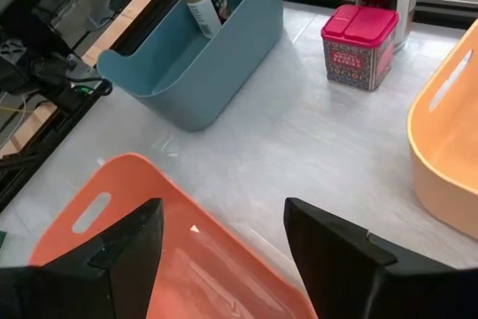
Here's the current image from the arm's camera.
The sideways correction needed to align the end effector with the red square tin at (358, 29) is 154 millimeters right.
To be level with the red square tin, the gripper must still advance 230 millimeters.
